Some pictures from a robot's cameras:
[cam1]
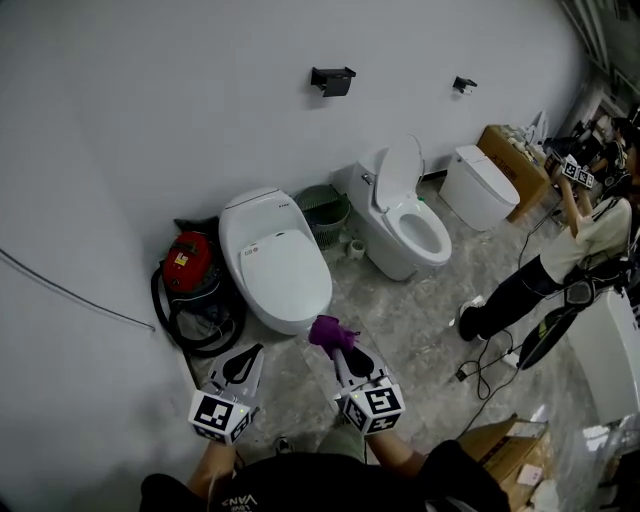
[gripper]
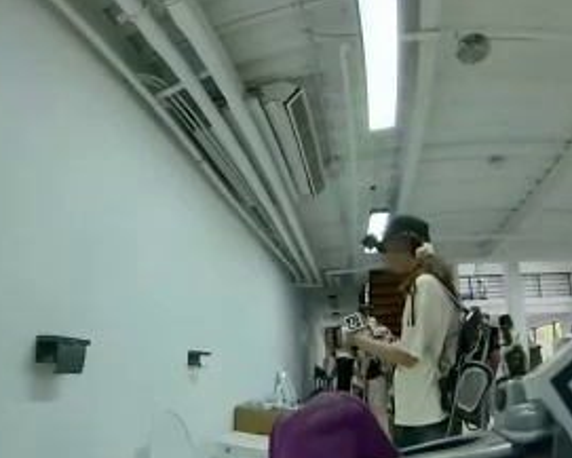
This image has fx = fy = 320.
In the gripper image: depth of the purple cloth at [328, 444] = 0.18 m
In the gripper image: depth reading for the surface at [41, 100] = 1.08 m
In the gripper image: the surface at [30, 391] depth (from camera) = 0.75 m
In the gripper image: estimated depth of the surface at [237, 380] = 2.63 m
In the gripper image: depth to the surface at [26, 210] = 0.93 m
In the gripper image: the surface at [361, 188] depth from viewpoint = 3.79 m
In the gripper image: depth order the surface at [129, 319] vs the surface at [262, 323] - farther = the surface at [262, 323]
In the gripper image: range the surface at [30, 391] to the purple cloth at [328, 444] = 1.13 m
